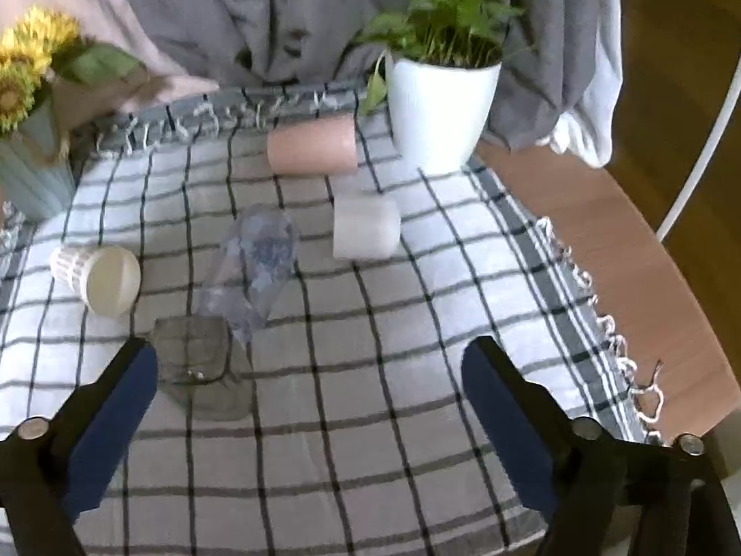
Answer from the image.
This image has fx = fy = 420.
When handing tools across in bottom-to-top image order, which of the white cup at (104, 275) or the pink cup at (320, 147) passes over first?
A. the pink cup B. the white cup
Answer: B
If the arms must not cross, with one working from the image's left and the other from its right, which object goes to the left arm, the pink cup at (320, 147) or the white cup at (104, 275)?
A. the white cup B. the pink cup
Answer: A
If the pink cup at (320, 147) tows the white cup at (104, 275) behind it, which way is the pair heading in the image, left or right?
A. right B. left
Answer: A
